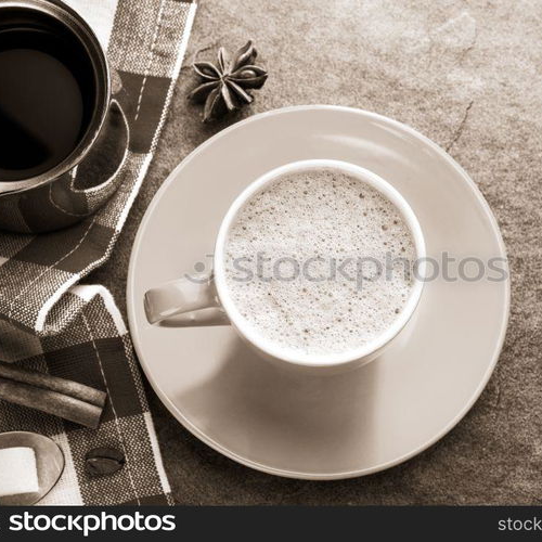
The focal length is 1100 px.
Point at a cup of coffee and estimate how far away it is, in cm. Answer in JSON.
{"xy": [309, 268], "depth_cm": 41.1}
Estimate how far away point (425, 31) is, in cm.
50.6
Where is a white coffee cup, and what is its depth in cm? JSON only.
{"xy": [224, 302], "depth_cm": 40.0}
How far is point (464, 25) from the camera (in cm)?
50.7
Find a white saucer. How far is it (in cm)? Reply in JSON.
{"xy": [310, 402], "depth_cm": 44.0}
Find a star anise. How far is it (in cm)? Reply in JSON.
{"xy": [228, 81], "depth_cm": 48.4}
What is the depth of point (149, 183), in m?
0.49
